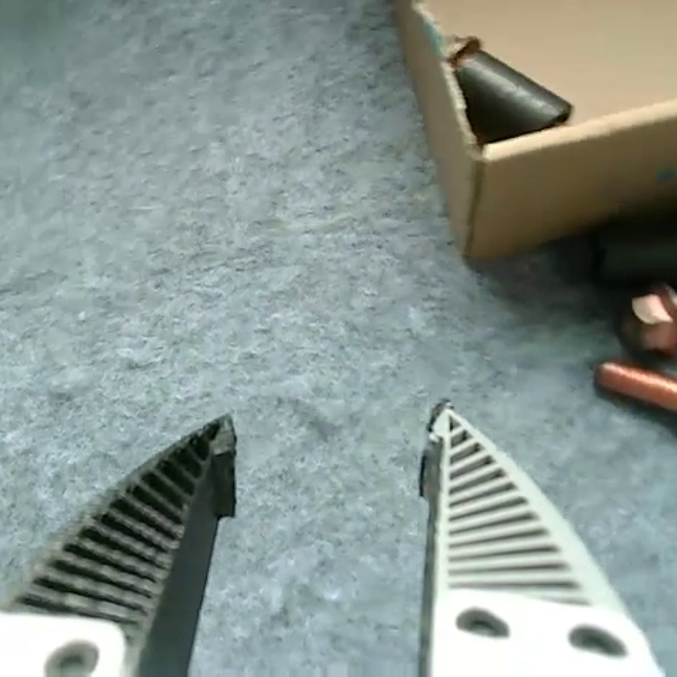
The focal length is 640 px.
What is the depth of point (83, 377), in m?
0.207
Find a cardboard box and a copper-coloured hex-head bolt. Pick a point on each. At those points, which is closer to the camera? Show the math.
Cardboard box: pixel (635, 64), depth ~ 20.1 cm
Copper-coloured hex-head bolt: pixel (660, 320), depth ~ 15.7 cm
Comparison: 15.7 < 20.1
Closer: copper-coloured hex-head bolt
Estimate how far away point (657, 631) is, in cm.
14.5
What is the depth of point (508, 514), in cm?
9.7
